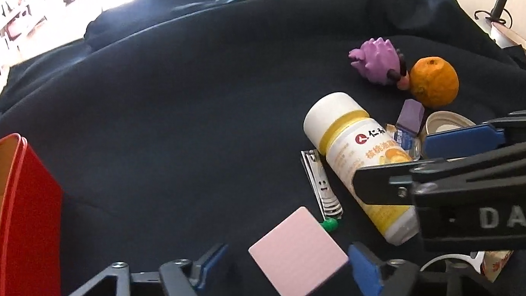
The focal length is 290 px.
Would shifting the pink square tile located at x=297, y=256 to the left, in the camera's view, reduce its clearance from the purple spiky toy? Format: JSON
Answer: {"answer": "no"}
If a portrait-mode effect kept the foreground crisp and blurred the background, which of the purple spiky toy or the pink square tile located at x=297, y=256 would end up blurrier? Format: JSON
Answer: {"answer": "the purple spiky toy"}
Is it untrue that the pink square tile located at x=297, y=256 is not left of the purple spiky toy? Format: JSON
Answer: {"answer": "yes"}
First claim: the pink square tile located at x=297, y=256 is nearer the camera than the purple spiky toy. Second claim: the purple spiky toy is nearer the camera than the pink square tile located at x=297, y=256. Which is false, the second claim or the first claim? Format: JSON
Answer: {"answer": "the second claim"}
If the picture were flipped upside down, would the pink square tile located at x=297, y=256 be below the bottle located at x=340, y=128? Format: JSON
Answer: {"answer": "no"}
